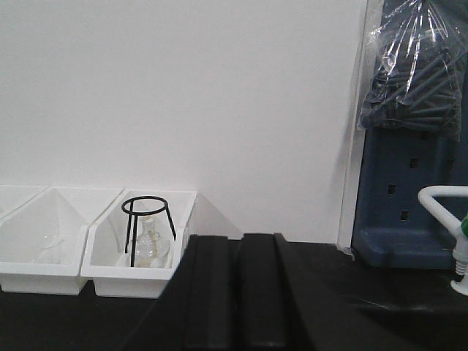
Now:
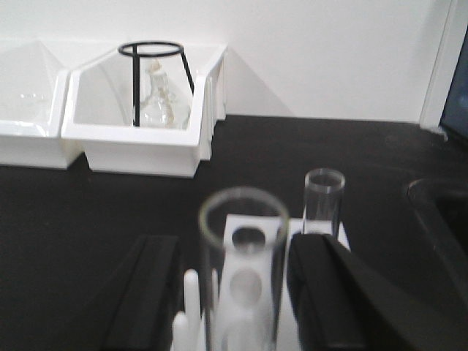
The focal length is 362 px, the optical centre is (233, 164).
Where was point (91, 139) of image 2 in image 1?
[102, 277]
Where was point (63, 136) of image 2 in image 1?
[82, 275]
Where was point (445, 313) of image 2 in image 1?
out of view
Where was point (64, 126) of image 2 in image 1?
[83, 267]
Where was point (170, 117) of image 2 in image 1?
[155, 251]
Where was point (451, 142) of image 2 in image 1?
[357, 262]
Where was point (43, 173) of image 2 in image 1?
[61, 300]
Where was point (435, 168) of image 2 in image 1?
[342, 286]
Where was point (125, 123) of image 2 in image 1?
[118, 252]
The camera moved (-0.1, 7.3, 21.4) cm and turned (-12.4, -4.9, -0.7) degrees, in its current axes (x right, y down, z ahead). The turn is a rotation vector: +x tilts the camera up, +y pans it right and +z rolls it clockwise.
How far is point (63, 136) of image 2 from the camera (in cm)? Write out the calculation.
Match in image 1: (82, 275)
Lens distortion: small
With the camera's turn undone = (82, 275) rotated by (12.4, 4.9, 0.7) degrees = (122, 190)
Shift in x = 122 - 63 = 59 px
Pixels from centre = 122 - 233 = -111 px
Depth = (focal length · move right - pixels from centre · move ahead) / shift = (362 · (-0.1) - (-111) · 21.4) / 59 = (-36.2 - (-2375.4)) / 59 = 2339.2 / 59 = 39.6 cm
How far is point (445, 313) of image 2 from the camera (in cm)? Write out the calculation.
Match in image 1: out of view, so can't triangulate
Estimated depth ≈ 26.9 cm
